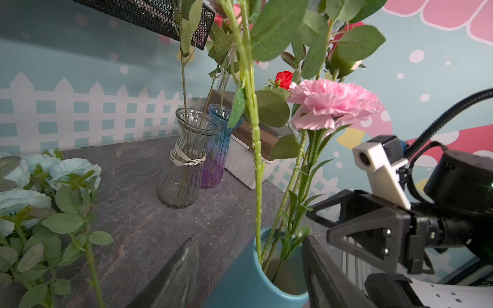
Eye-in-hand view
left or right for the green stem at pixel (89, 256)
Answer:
Left.
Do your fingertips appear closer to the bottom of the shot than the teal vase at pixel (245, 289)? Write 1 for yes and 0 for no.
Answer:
0.
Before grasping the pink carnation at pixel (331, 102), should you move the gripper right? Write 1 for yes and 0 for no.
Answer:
1
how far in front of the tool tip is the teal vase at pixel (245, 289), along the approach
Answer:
Roughly 2.8 cm.
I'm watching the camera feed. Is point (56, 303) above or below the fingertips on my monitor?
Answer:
Below.
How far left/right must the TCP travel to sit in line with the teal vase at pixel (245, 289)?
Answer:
0.3 cm to the left.
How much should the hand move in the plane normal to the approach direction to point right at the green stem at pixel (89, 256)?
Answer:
23.5 cm to the left, 15.8 cm down.
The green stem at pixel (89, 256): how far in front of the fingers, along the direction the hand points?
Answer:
Roughly 9.8 cm.
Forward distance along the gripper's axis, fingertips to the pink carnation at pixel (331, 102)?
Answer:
Roughly 6.1 cm.
